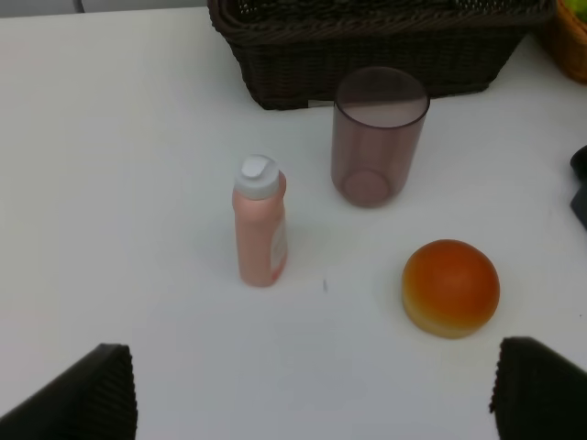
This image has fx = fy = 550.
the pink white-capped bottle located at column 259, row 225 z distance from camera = 0.352 meters
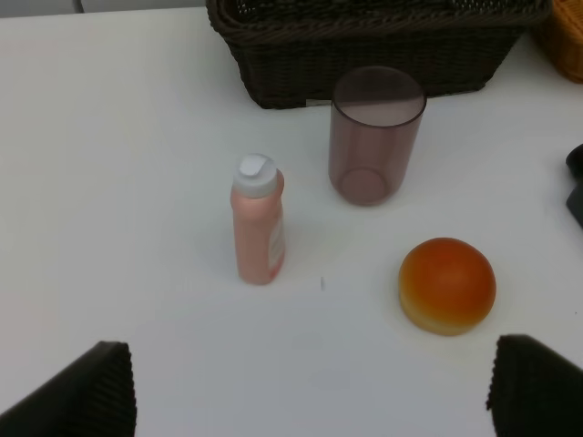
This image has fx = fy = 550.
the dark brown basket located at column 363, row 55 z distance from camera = 0.484 meters
